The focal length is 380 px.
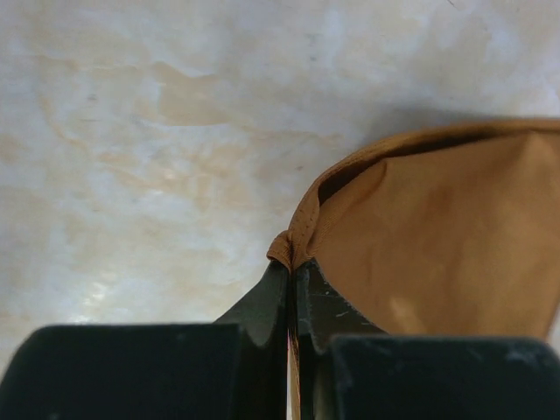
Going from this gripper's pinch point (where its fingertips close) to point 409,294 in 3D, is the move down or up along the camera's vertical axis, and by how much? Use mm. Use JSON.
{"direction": "down", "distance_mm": 36}

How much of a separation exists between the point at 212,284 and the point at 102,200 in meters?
0.081

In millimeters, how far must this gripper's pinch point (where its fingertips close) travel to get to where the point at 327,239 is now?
73

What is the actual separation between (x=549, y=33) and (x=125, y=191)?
0.238 m

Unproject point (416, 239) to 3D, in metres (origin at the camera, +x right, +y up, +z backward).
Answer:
(0.084, -0.018, -0.230)

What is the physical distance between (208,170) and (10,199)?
107mm

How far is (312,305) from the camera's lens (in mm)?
89

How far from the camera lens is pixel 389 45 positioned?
0.607 ft

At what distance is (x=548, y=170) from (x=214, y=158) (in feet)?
0.632

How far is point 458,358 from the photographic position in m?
0.031

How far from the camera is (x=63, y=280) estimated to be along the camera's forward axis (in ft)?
0.761

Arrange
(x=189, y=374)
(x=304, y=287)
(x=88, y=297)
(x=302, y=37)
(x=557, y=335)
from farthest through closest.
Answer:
(x=557, y=335)
(x=88, y=297)
(x=302, y=37)
(x=304, y=287)
(x=189, y=374)

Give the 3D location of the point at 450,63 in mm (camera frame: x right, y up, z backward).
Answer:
(88, 76, -190)

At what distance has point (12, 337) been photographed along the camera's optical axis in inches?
9.77

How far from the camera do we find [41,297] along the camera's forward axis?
9.31 inches

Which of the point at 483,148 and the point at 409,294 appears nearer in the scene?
the point at 483,148

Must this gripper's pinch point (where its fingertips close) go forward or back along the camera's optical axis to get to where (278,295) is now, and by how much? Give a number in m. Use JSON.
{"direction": "back", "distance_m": 0.052}

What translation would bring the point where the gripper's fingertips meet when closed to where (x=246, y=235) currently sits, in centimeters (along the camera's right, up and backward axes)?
(-2.6, 0.4, -7.8)

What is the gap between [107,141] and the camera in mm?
197

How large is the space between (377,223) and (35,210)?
192 millimetres

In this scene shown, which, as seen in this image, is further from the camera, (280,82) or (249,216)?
(249,216)

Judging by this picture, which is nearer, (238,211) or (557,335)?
(238,211)

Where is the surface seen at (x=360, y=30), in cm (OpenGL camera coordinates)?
(3.9, 8.7, -18.1)

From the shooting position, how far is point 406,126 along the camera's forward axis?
204mm

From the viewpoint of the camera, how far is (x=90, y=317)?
0.246 m

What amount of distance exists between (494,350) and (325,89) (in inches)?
6.97

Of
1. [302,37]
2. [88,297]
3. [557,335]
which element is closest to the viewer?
[302,37]
